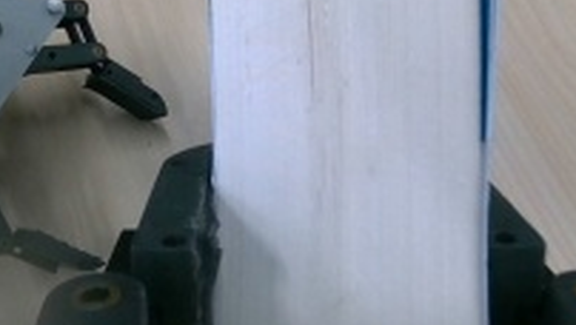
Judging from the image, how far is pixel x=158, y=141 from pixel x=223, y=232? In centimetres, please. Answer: 25.8 cm.
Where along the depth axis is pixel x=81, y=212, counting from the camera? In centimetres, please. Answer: 31.7 cm.
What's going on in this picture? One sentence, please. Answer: A thick book, seen from the edge of its pages, sits between the dark jaws of a gripper above a pale wooden surface, with part of another mechanical device at the left.
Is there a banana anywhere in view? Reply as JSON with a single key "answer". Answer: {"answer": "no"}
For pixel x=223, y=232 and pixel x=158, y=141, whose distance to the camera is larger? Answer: Pixel x=158, y=141.
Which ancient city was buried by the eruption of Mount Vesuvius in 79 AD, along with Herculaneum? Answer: Pompeii was buried by that eruption.
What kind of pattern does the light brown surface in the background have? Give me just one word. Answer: woodgrain
